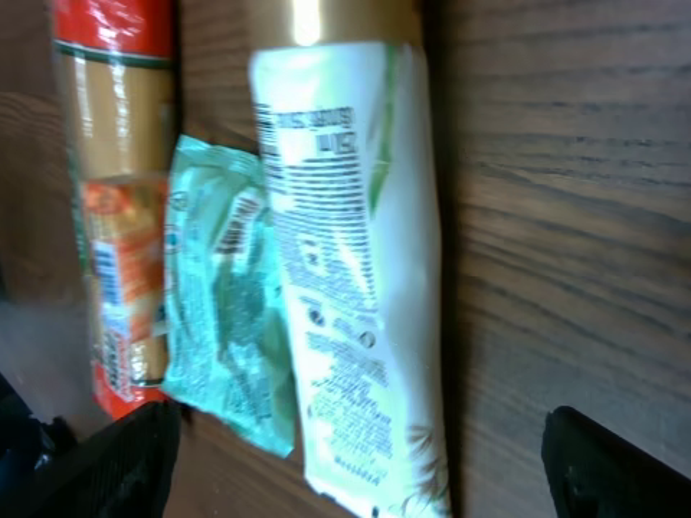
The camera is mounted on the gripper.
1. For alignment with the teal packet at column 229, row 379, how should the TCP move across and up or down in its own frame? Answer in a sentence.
Move 5.7 centimeters left and 6.0 centimeters down.
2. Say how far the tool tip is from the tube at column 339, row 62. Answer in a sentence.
I estimate 8.6 centimeters.
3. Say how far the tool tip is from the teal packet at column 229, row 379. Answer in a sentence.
I estimate 12.2 centimeters.
